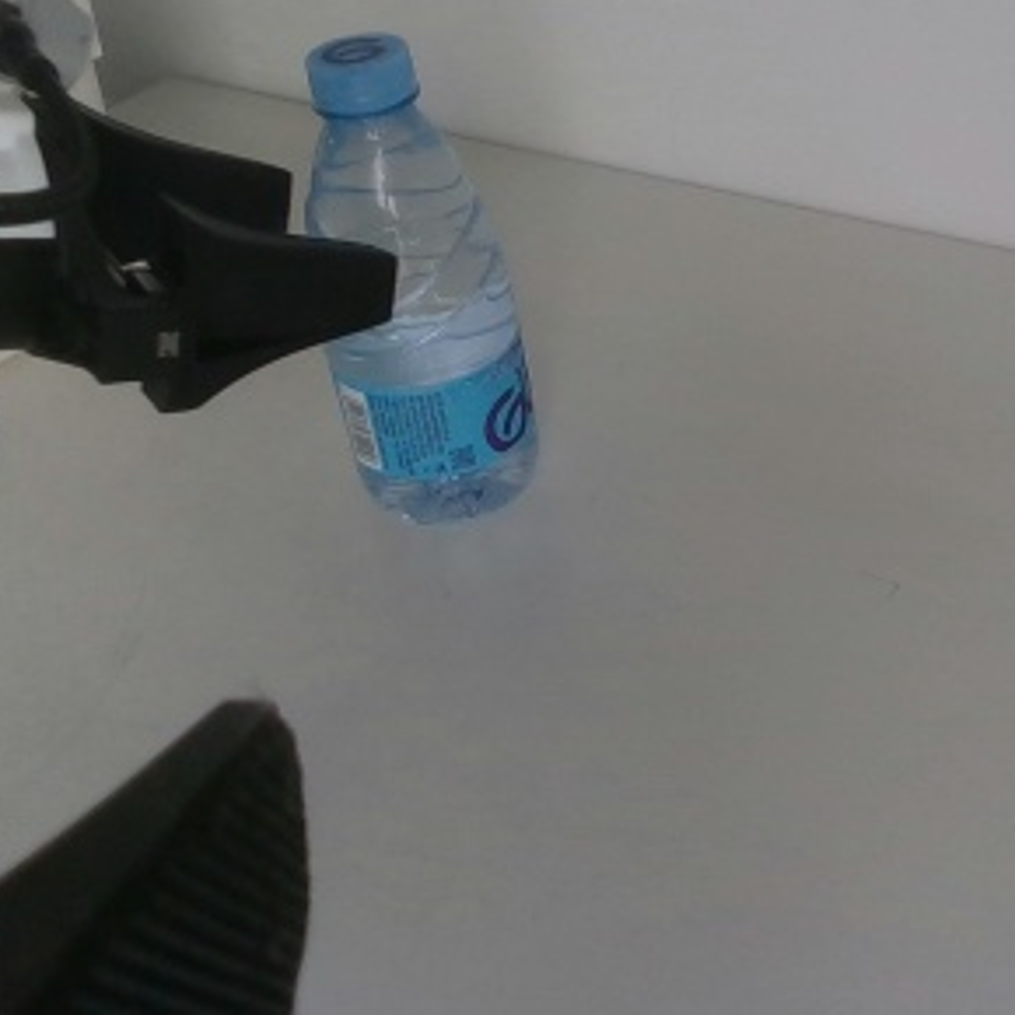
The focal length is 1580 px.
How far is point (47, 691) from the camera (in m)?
0.498
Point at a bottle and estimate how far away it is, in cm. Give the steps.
Pixel: (432, 372)
Edge pixels: (362, 38), (457, 515)
Size in the image = sqrt((457 - 362)^2 + (515 - 38)^2) = 486 px
True size: about 16.4 cm
Depth = focal length * true size / size in the image = 1580 * 16.4 / 486 = 53.3 cm
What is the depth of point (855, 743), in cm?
44.5
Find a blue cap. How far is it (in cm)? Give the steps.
Pixel: (362, 64)
Edge pixels: (309, 85), (412, 65)
Size in the image = sqrt((412 - 309)^2 + (85 - 65)^2) = 105 px
True size: about 3.1 cm
Depth = focal length * true size / size in the image = 1580 * 3.1 / 105 = 46.6 cm
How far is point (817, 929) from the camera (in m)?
0.395
